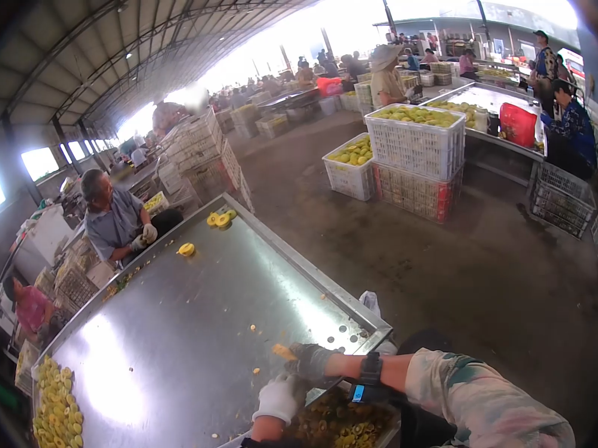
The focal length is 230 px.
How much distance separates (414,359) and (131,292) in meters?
1.128

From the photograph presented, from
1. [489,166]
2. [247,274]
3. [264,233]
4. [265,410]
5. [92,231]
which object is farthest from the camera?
[489,166]

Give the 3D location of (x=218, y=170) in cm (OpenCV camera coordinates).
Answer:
(-49.7, -33.5, 134.4)

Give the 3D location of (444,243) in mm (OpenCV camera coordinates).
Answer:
(689, 90, 929)

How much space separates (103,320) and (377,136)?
167.6 cm

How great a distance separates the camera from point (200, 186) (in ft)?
4.559

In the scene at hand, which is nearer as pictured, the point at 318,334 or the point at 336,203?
the point at 318,334

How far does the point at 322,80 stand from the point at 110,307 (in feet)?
12.346

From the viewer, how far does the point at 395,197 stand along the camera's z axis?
1.260 metres

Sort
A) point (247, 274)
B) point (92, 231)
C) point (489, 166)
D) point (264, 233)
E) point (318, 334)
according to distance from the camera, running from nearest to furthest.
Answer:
point (318, 334) → point (247, 274) → point (264, 233) → point (92, 231) → point (489, 166)

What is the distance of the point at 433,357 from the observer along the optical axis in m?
0.283

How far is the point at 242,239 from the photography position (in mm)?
883

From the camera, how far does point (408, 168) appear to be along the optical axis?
1079 millimetres

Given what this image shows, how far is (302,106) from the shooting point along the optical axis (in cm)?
286.9

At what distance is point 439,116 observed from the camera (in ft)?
2.828

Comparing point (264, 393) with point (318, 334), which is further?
point (318, 334)

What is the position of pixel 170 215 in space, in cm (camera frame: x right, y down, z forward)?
(-77.3, -5.6, 123.0)

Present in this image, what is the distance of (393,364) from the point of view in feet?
1.037

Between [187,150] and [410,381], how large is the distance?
1466mm

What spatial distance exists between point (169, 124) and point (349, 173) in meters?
2.164

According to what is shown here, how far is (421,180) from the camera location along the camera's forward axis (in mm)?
1024

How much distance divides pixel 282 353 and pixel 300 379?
0.224 ft

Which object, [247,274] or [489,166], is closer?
[247,274]
